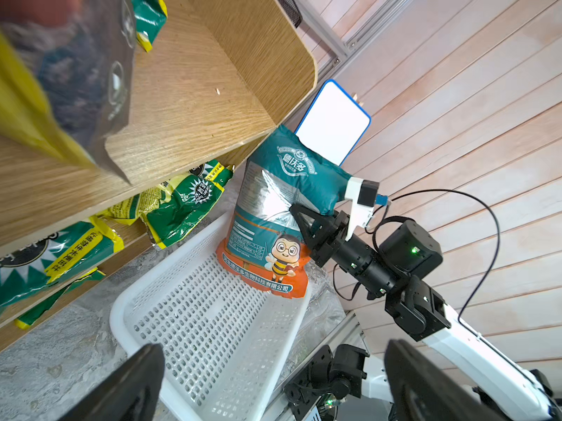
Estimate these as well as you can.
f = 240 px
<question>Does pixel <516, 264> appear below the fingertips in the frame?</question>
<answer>no</answer>
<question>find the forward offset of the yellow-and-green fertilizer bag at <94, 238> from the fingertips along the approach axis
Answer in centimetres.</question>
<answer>12.8</answer>
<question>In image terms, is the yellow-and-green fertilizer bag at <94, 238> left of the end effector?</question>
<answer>yes</answer>
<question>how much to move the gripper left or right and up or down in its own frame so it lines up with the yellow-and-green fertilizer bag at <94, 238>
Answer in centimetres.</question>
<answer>left by 17.0, down by 3.0</answer>
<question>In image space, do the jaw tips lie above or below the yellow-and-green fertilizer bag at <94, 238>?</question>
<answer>below</answer>
